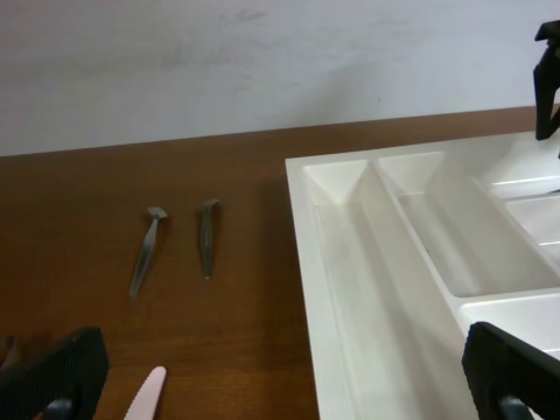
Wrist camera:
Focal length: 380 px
- Which one is deeper in the image, pixel (511, 401) or pixel (75, 292)?
- Pixel (75, 292).
- Of pixel (22, 57) and pixel (399, 218), which is a longer way from the camera?
- Pixel (22, 57).
- What depth would a depth sensor at the camera report for pixel (27, 119)? In mm, please.
- 598 mm.
- If I'm looking through this camera, how far away is pixel (306, 64)? In mm, please.
- 557 mm.
